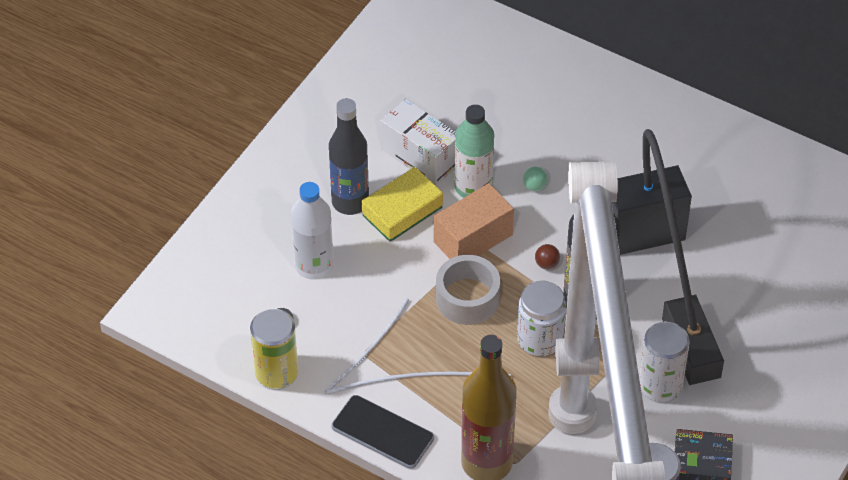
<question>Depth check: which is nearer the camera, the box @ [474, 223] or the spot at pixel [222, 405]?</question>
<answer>The box @ [474, 223].</answer>
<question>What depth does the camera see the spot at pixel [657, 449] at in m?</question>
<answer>3.28 m.</answer>
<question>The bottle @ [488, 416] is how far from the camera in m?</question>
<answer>3.24 m.</answer>
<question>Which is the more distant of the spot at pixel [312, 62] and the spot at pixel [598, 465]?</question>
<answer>The spot at pixel [312, 62].</answer>
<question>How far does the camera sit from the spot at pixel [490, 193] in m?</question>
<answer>3.61 m.</answer>
